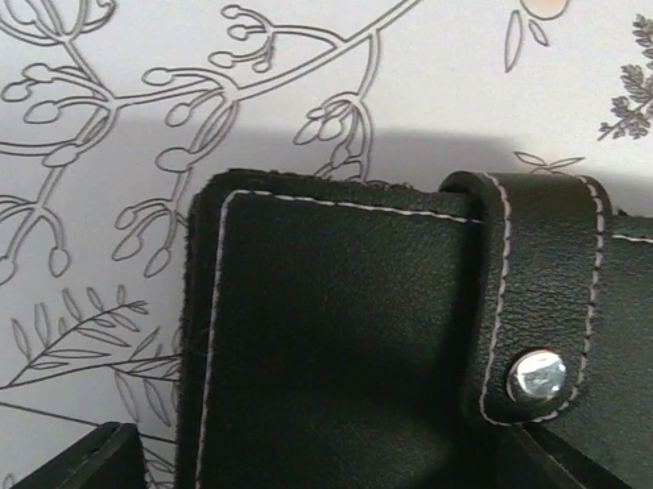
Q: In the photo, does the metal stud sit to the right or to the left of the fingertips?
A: Right
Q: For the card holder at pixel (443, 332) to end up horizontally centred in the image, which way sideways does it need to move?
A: Left
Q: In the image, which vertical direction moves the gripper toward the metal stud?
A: Up
